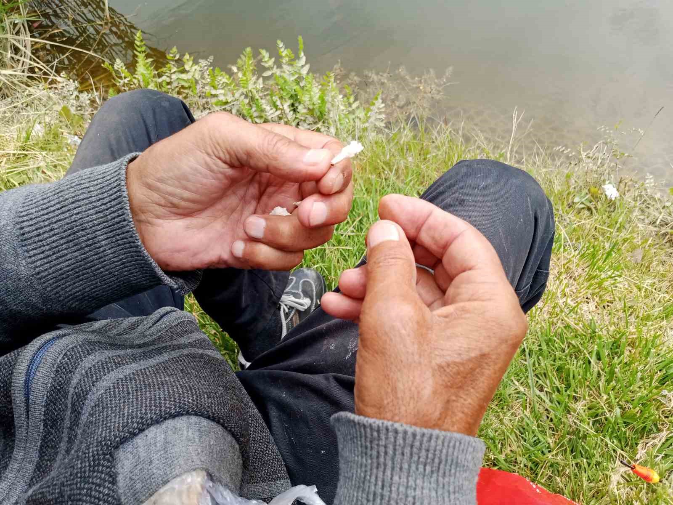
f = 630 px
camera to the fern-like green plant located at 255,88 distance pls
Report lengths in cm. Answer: about 112.6 centimeters
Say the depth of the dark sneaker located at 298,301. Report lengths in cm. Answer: about 78.2 centimeters
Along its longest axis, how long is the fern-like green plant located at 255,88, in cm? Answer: about 50.1 centimeters
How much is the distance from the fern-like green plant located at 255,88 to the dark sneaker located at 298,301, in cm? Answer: about 50.2 centimeters
